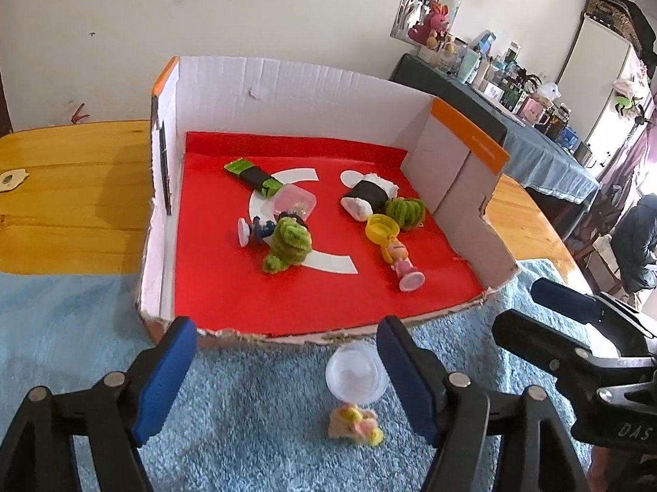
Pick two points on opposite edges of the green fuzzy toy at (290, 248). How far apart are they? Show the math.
True size ≈ 2.5 cm
Edges: (271, 242), (307, 254)
Size in the image = √((307 − 271)² + (254 − 242)²) = 38 px
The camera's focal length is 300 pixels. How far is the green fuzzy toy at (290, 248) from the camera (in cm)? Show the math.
Depth = focal length × true size ÷ size in the image = 300 × 2.5 ÷ 38 = 19.7 cm
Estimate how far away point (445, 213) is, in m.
0.285
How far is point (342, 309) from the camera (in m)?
0.200
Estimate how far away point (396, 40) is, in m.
1.009
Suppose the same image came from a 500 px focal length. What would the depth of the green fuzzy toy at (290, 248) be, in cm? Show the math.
Depth = focal length × true size ÷ size in the image = 500 × 2.5 ÷ 38 = 32.9 cm
